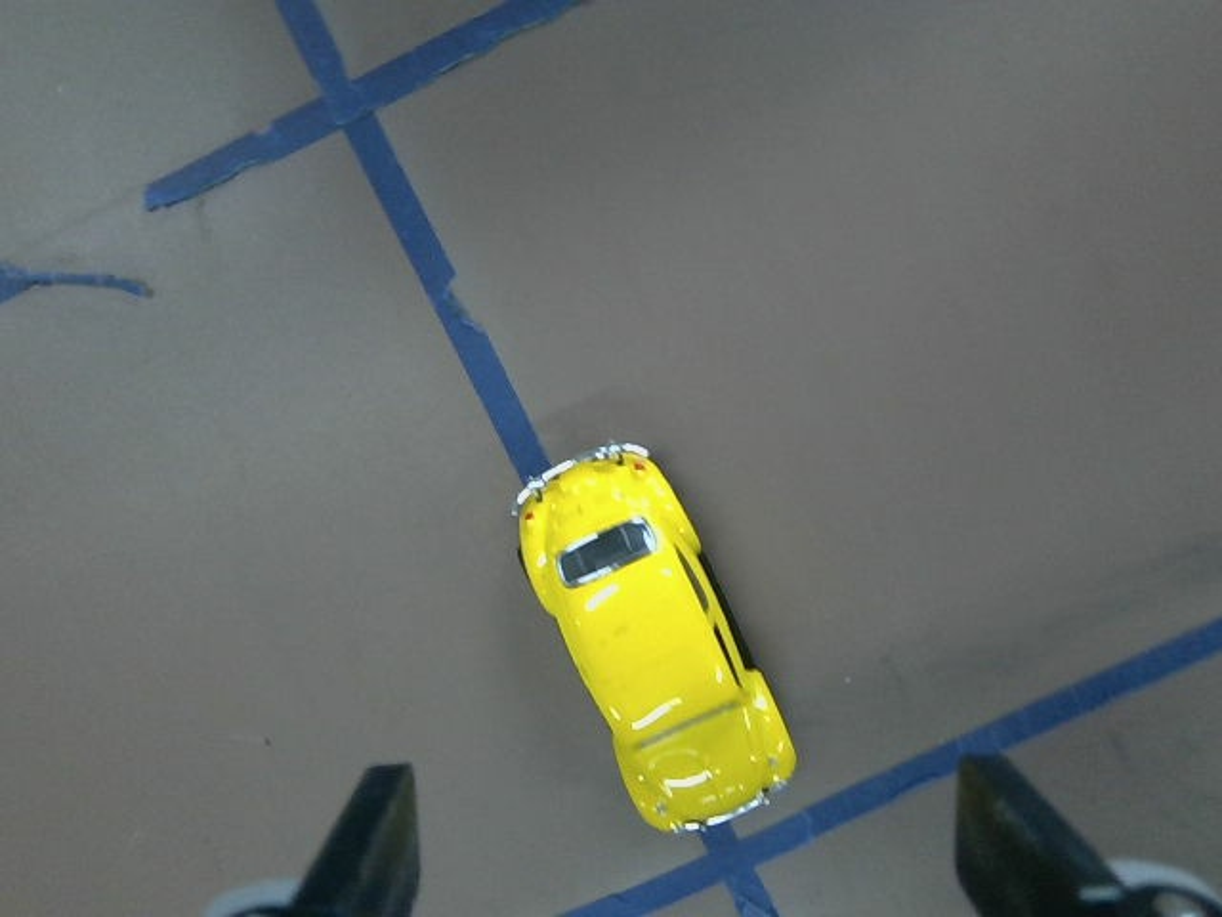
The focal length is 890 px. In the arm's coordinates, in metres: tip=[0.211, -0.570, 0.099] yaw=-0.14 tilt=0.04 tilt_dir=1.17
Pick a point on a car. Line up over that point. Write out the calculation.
Car: pixel (617, 568)
Spot straight below the gripper: (659, 662)
Error right in the image ~ -0.011 m
Error up in the image ~ 0.025 m
Image right, in the arm's axes = (cos(yaw), sin(yaw)) = (cos(-0.14), sin(-0.14)) = (0.990, -0.140)
Image up, in the arm's axes = (-sin(yaw), cos(yaw)) = (0.140, 0.990)
Move = error right * image right + error up * image up = -0.011 * (0.990, -0.140) + 0.025 * (0.140, 0.990) = (-0.007, 0.026) m
Goal = tip + move = (0.211, -0.570) + (-0.007, 0.026) = (0.204, -0.544) m
Distance to move = sqrt((-0.007)**2 + 0.026**2) = 0.027 m
Lined up already (within 0.02 m)? 0.027 >= 0.02, so no
